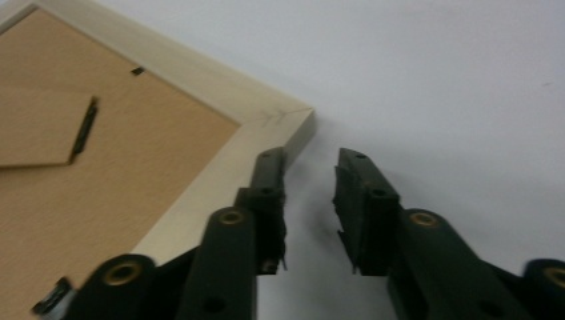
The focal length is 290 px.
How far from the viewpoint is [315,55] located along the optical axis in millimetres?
166

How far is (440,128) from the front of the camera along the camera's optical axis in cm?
13.3

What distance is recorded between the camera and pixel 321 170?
0.435ft

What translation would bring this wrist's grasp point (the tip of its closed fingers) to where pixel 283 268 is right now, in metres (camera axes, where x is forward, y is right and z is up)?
(0.003, -0.008, -0.037)

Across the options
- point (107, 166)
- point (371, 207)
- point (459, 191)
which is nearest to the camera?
point (371, 207)

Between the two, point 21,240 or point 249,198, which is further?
point 21,240

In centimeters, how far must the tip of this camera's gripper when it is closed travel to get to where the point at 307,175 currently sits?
2.1

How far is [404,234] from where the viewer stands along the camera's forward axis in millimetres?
66

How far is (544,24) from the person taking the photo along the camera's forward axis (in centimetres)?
15.1

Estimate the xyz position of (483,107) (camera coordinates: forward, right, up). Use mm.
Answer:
(135, 94, 24)

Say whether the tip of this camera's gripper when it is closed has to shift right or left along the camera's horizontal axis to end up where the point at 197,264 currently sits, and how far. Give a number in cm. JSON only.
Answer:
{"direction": "left", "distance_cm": 2.5}

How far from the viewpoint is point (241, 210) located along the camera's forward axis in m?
0.071

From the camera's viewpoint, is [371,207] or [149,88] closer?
[371,207]

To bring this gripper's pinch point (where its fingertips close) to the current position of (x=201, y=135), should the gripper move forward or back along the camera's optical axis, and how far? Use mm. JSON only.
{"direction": "forward", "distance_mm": 32}

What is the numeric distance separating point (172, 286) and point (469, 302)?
0.055 meters

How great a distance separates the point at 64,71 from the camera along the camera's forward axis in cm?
18.4

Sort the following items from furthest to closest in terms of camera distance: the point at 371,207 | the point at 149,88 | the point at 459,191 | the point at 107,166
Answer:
the point at 149,88, the point at 107,166, the point at 459,191, the point at 371,207

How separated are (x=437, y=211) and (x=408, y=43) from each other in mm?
96

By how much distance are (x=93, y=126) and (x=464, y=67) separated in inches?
7.98

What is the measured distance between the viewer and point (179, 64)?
17.5 centimetres

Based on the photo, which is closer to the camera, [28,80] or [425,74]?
[425,74]

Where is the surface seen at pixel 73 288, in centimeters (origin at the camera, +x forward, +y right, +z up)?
(10.5, -7.6, -4.7)

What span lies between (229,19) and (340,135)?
0.116 meters

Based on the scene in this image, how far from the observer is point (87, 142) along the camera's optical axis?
0.520ft

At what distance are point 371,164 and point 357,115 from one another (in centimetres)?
6.2

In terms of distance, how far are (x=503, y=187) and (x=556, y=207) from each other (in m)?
0.018

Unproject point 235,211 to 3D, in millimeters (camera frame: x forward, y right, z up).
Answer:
(71, -11, -13)
